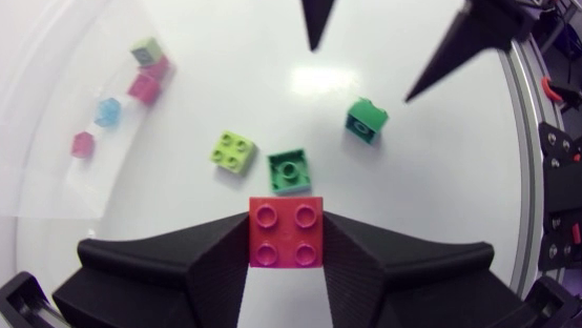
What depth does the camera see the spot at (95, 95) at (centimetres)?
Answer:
Its depth is about 16.4 cm.
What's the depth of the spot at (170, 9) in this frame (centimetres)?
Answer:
Approximately 31.9 cm.
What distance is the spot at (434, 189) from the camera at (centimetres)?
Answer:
19.2 cm from the camera.
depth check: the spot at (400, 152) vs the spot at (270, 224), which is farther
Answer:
My answer is the spot at (400, 152).
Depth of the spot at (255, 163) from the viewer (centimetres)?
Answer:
Around 22.0 cm.
